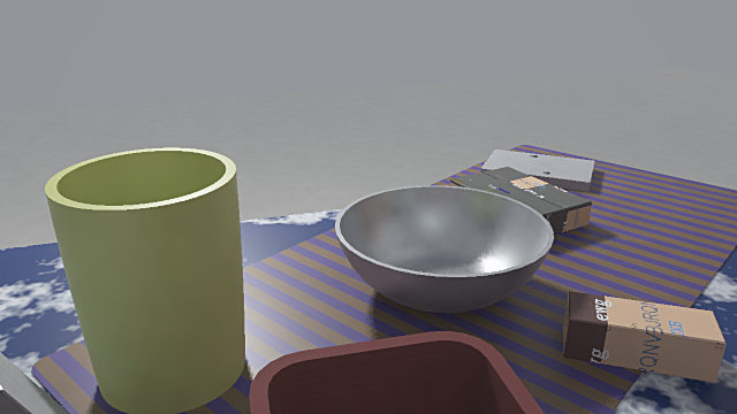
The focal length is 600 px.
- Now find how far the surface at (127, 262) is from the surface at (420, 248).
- 242mm
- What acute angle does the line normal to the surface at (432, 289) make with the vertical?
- 69°
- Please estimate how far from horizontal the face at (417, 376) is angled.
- 90°
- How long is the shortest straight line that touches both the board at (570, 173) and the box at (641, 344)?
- 249mm
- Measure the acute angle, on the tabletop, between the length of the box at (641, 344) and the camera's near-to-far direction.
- 73°
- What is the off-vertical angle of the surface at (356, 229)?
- 26°
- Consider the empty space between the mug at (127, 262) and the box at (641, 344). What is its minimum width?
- 182mm
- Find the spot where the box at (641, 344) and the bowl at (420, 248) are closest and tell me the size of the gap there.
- 22mm
